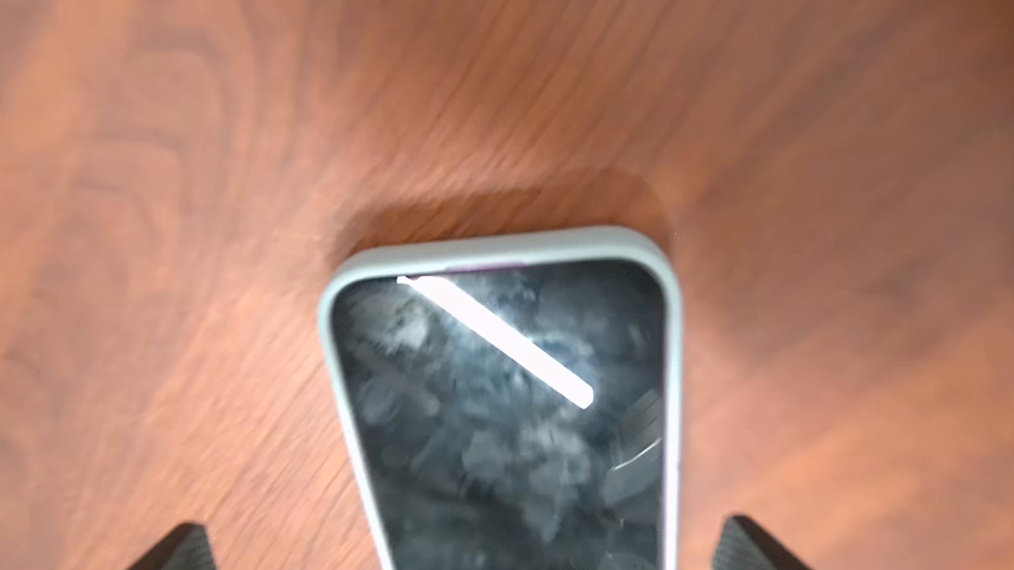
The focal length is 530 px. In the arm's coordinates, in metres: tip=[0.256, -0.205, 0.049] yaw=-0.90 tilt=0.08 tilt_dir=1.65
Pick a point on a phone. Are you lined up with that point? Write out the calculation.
Phone: at (502, 444)
Where the gripper would land: (477, 416)
Gap right in the image ≈ 0.006 m
Gap up in the image ≈ -0.007 m
Image right, in the arm's axes = (cos(yaw), sin(yaw)) = (cos(-0.90), sin(-0.90)) = (0.622, -0.783)
Image up, in the arm's axes = (-sin(yaw), cos(yaw)) = (0.783, 0.622)
Move = gap right × image right + gap up × image up = 0.006 × (0.622, -0.783) + (-0.007) × (0.783, 0.622) = (-0.002, -0.009) m
Target = tip + move = (0.256, -0.205) + (-0.002, -0.009) = (0.254, -0.214) m
Length of the move = √((-0.002)² + (-0.009)²) = 0.009 m
Lined up (within 0.02 m)? 0.009 < 0.02, so yes
